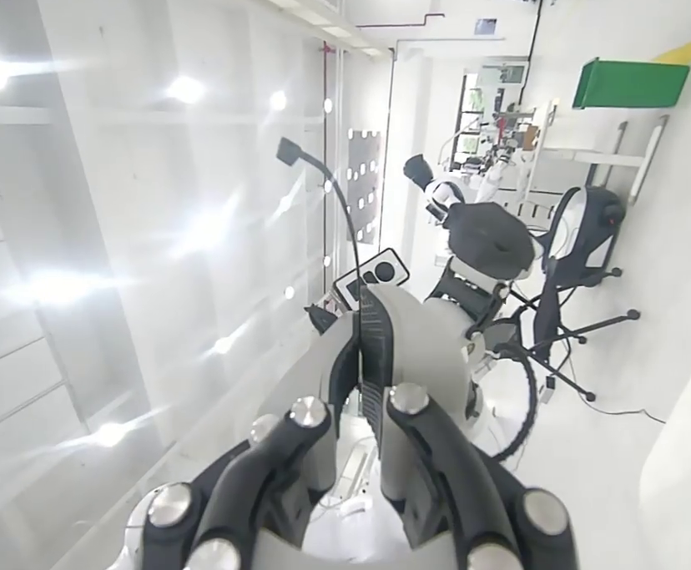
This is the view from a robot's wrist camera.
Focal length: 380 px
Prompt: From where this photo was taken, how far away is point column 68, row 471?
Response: approximately 12.6 ft

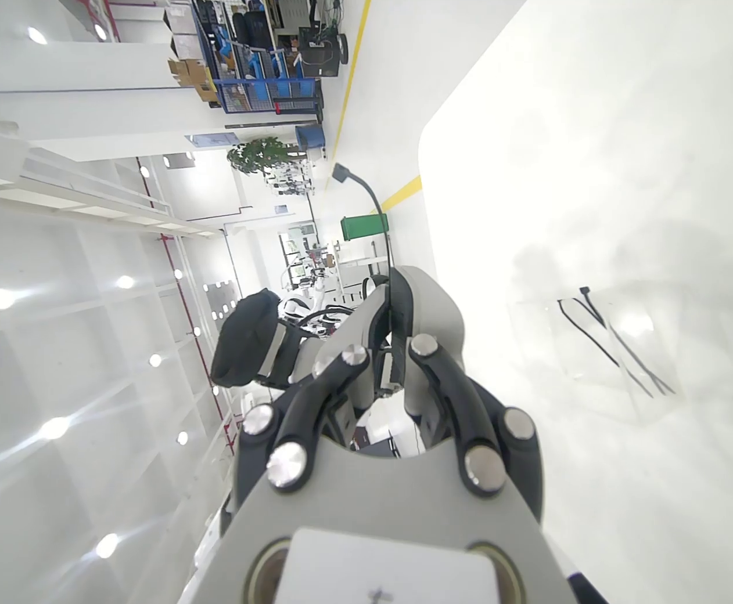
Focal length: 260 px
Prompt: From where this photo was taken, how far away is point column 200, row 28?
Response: approximately 11.5 ft

